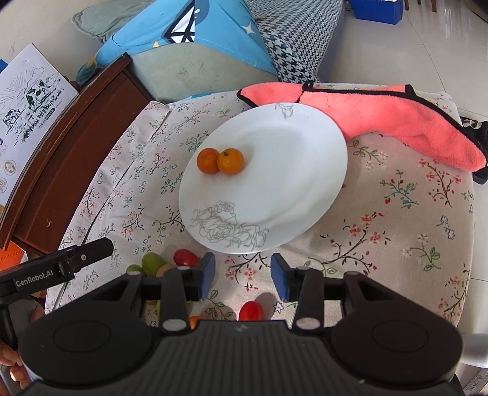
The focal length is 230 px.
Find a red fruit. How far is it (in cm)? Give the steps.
Pixel: (251, 311)
Endpoints: (239, 311), (263, 310)
Apparent size = √((263 − 239)² + (311 − 310)²) = 24 px
True size ≈ 1.9 cm
Distance = focal length × true size ÷ apparent size = 230 × 1.9 ÷ 24 = 18.2 cm
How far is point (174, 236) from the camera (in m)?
0.265
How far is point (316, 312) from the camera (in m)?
0.063
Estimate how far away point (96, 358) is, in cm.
3.7
